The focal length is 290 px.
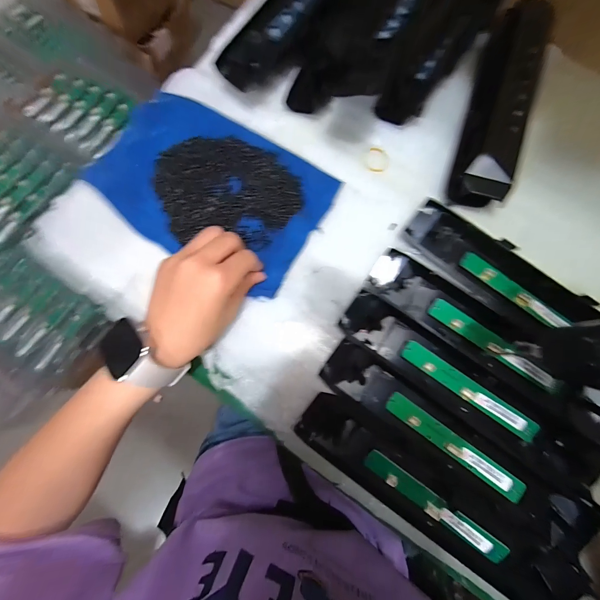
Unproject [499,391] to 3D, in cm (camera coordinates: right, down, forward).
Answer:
(19.1, 8.6, 26.9)

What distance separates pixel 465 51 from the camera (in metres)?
0.346

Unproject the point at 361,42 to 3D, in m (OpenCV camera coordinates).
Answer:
(0.069, -0.285, 0.307)

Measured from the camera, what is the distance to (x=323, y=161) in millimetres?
327

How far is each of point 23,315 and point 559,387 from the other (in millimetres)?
778

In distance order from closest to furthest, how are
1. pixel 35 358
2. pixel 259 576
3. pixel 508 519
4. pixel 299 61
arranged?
pixel 259 576 → pixel 508 519 → pixel 299 61 → pixel 35 358

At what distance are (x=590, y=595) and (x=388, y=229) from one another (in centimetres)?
35.9

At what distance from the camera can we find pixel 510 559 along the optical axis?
246 mm

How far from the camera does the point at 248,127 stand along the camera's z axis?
33.2cm

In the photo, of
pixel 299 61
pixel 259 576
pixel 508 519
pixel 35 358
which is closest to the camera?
pixel 259 576

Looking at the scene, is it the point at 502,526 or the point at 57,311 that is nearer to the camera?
the point at 502,526

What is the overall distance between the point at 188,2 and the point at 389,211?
1.578m

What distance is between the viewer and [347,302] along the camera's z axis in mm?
294

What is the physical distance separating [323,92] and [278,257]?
0.206 metres

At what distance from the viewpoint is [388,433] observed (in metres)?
0.270

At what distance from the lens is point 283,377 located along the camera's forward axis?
28.7cm

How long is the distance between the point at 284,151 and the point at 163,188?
14.0 cm

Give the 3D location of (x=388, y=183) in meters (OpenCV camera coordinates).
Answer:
(0.101, -0.133, 0.319)

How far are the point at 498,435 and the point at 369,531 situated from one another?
7.49 inches

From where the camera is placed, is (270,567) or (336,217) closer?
(270,567)

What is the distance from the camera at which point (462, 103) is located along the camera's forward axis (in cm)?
33.0

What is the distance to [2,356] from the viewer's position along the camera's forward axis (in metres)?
0.505

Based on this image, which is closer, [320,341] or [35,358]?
[320,341]
